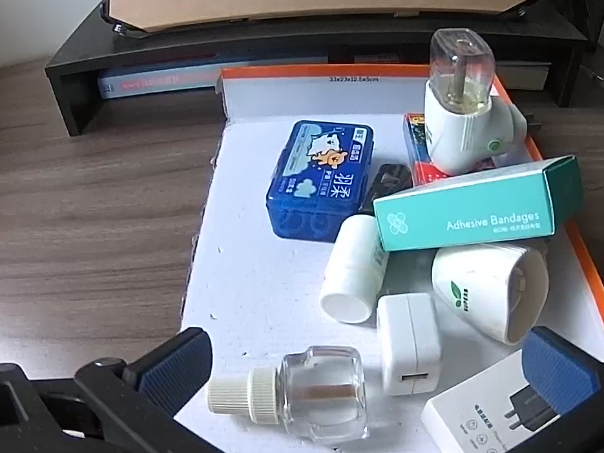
Which way should I slide the crop box to centre the teal bandage carton located at (516, 201), right or left?
(A) left (B) right
Answer: B
Would a small pan to the left move the mosquito vaporizer located at (469, 125) closer to the edge of the picture?
(A) yes (B) no
Answer: A
Copying the photo's arrangement of the white bottle located at (354, 271) and the mosquito vaporizer located at (469, 125) onto a shelf, which side would the mosquito vaporizer located at (469, 125) occupy, right or left?
(A) left (B) right
Answer: B
